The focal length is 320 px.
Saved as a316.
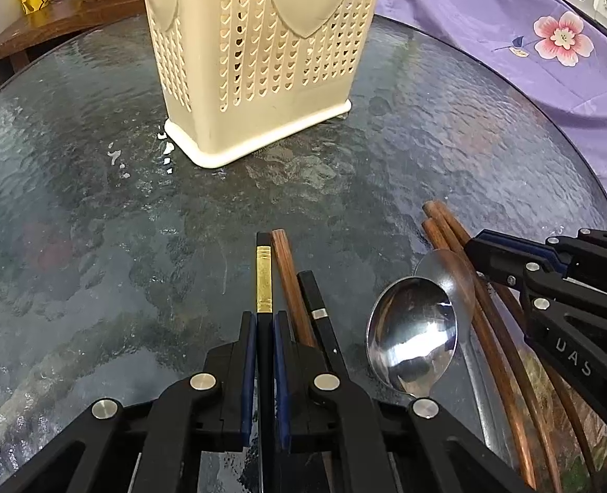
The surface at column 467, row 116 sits 0.274 m from the camera.
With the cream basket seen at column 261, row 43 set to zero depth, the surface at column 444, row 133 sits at 0.111 m.
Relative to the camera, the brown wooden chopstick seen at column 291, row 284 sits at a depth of 0.143 m.
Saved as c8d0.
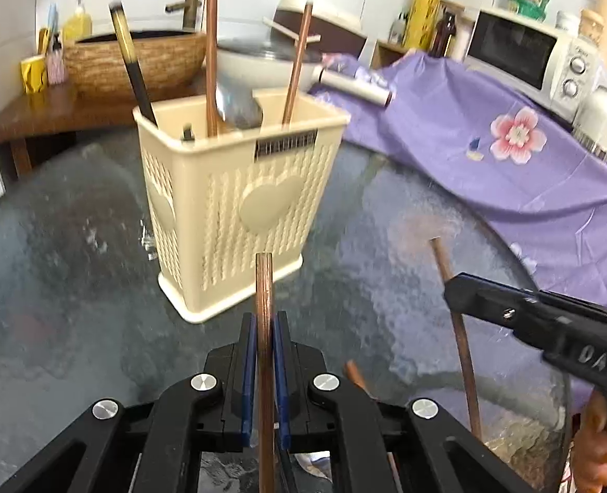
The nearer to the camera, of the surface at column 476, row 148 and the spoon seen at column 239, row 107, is the spoon seen at column 239, row 107.
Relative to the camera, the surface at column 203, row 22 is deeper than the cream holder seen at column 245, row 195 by 0.653 m.
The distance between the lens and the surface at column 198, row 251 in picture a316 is 0.149 m.
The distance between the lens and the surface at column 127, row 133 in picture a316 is 0.190 m.
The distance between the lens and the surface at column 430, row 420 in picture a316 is 0.065 m.
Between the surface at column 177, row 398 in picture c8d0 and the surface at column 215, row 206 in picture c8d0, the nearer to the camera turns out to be the surface at column 177, row 398 in picture c8d0.
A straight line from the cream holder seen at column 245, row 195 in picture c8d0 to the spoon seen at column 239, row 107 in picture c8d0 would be 0.074 m long.
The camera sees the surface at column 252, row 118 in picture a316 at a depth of 0.173 m.
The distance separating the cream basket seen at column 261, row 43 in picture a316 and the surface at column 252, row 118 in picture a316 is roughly 0.048 m.
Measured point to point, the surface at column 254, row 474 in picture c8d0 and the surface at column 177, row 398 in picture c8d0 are 0.149 m apart.
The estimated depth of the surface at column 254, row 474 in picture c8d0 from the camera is 0.169 m.
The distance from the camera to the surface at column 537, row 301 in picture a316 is 0.100 m.
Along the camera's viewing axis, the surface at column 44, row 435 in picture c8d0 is 0.137 m out.
